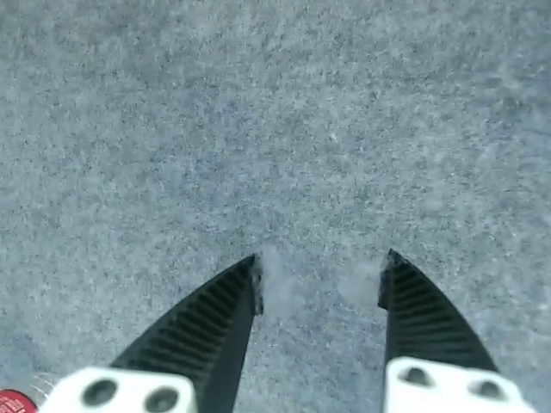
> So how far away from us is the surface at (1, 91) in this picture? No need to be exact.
About 29 centimeters
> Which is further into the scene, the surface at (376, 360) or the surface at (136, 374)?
The surface at (376, 360)
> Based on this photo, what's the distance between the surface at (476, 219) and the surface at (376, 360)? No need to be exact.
About 9 centimeters
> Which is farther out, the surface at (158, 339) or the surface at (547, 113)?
The surface at (547, 113)
